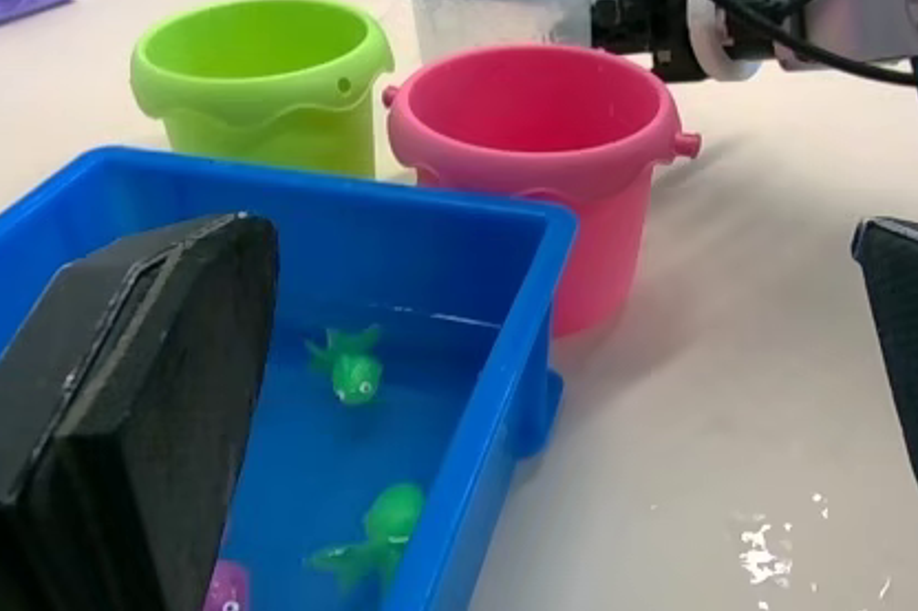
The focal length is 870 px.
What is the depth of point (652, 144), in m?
0.31
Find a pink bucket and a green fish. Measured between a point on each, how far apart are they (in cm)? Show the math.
Pink bucket: at (566, 126), depth ~ 37.4 cm
Green fish: at (356, 371), depth ~ 30.8 cm
Offset across the image ~ 12.7 cm
Depth offset = 37.4 - 30.8 = 6.6 cm
Straight-line distance = sqrt(offset across the image**2 + depth offset**2) = sqrt(12.7**2 + 6.6**2) = 14.3 cm
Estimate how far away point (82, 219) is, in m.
0.31
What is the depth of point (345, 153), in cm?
38.0
